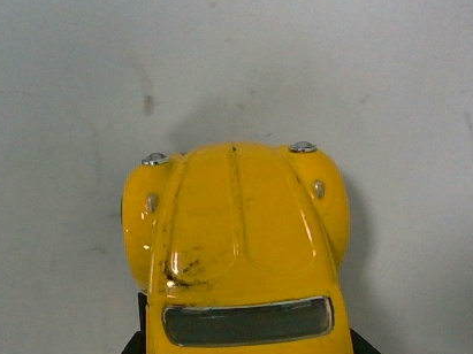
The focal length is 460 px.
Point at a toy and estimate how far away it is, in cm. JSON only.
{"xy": [245, 338], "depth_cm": 7.8}
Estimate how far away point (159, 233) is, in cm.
8.7
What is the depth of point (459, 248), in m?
0.113
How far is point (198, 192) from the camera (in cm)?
8.8
